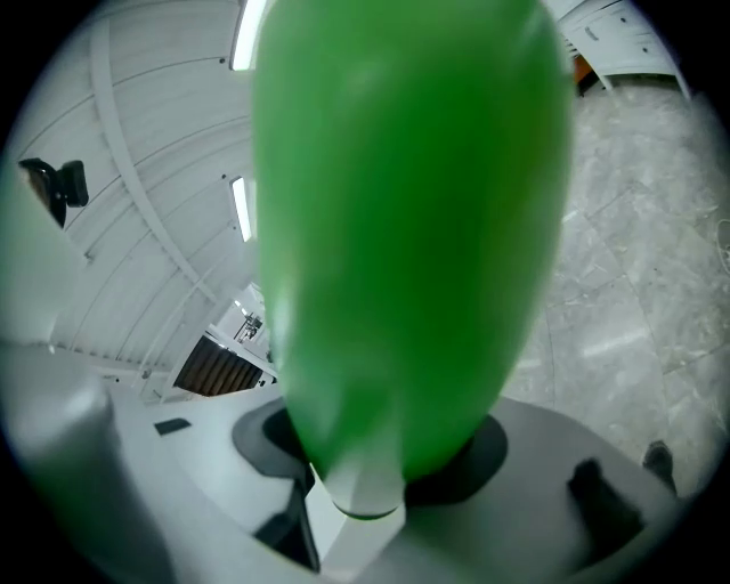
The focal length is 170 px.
Q1. whats closer to the camera pixel <227, 164> or pixel <217, 203>
A1. pixel <227, 164>

Q2. Depth to pixel <208, 260>, please.
A2. 2.32 meters

Q3. distance camera pixel <219, 209>
A3. 1.98 meters

Q4. Please report the distance between the lens and pixel <246, 169>.
A4. 1.97 meters

Q5. How far do you reckon pixel <217, 203> is from pixel <227, 164>?
A5. 0.59 meters

